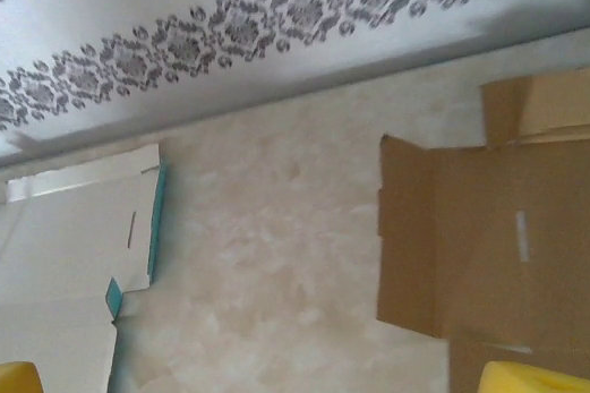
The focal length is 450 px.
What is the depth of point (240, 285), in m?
0.364
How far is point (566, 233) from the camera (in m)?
0.289
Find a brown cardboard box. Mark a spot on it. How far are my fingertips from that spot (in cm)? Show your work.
Where the fingertips would meet: pixel (261, 384), depth ≈ 9.3 cm
Brown cardboard box: pixel (571, 104), depth ≈ 30.3 cm
Ahead = object depth - fingertip depth = 30.3 - 9.3 = 21.0 cm
Right of the fingertips ≈ 21.5 cm
Down from the fingertips ≈ -11.2 cm
Distance = √(ahead² + right² + down²) = √(21.0² + 21.5² + (-11.2)²) = 32.1 cm
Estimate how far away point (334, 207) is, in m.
0.364
